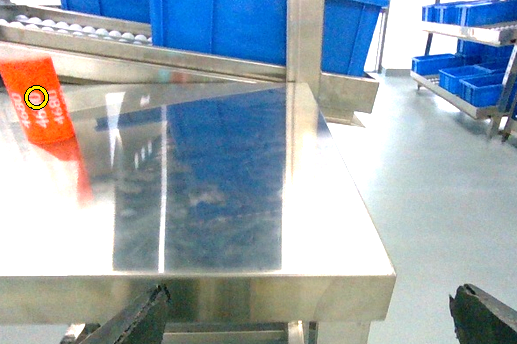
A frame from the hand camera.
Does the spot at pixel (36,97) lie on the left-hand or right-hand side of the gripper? In this image, the spot at pixel (36,97) sits on the gripper's left.
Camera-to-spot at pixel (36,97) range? The spot at pixel (36,97) lies at roughly 356 mm from the camera.
